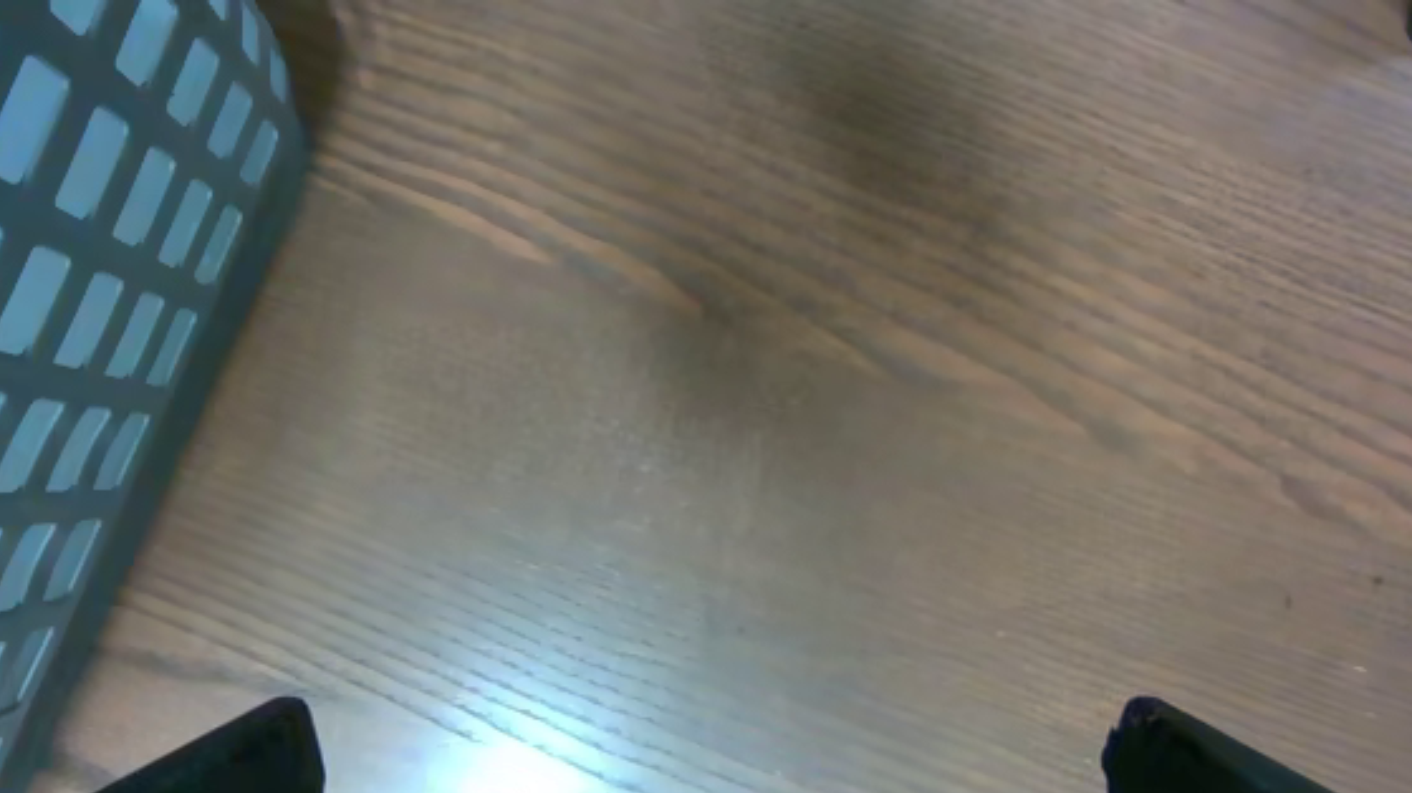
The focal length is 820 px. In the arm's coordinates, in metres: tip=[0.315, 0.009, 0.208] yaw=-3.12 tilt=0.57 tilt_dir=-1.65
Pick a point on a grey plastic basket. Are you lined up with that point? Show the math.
Grey plastic basket: at (102, 147)
Where the gripper would land: (666, 605)
Offset right in the picture ~ -0.141 m
Offset up in the picture ~ 0.118 m
Picture right, in the arm's axes = (cos(yaw), sin(yaw)) = (cos(-3.12), sin(-3.12)) = (-1.000, -0.022)
Picture up, in the arm's axes = (-sin(yaw), cos(yaw)) = (0.022, -1.000)
Move = offset right * picture right + offset up * picture up = -0.141 * (-1.000, -0.022) + 0.118 * (0.022, -1.000) = (0.144, -0.115) m
Goal = tip + move = (0.315, 0.009) + (0.144, -0.115) = (0.459, -0.106) m
Length of the move = sqrt(0.144**2 + (-0.115)**2) = 0.184 m
Lined up (within 0.02 m)? 0.184 >= 0.02, so no
